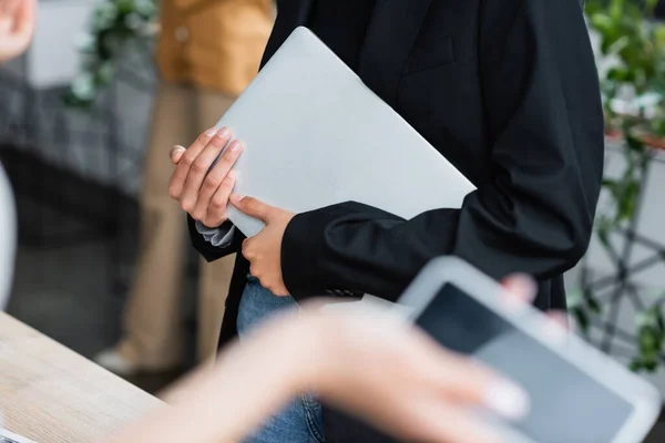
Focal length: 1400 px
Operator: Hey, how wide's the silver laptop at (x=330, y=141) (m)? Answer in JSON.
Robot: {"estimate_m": 0.294}
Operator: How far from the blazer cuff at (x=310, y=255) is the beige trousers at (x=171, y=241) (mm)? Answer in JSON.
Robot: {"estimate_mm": 2189}
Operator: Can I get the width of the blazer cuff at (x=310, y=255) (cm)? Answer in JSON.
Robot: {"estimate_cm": 10.7}
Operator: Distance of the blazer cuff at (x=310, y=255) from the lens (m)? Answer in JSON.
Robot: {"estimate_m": 1.631}
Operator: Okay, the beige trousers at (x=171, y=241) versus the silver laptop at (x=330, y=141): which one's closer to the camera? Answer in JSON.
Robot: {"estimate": "silver laptop"}
